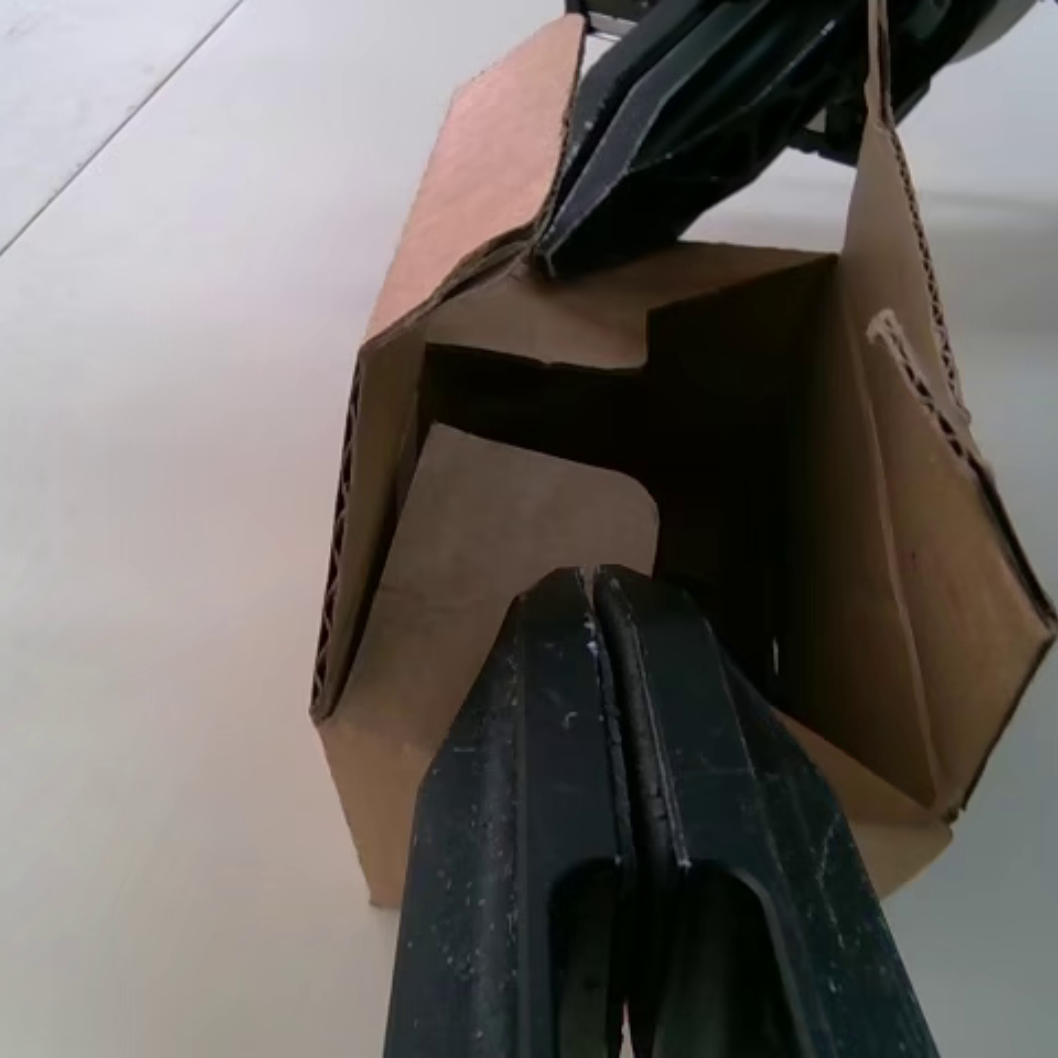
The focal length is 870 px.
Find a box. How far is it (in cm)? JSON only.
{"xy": [503, 446], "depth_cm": 11.9}
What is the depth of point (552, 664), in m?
0.07
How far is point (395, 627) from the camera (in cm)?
10.2
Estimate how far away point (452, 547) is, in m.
0.11
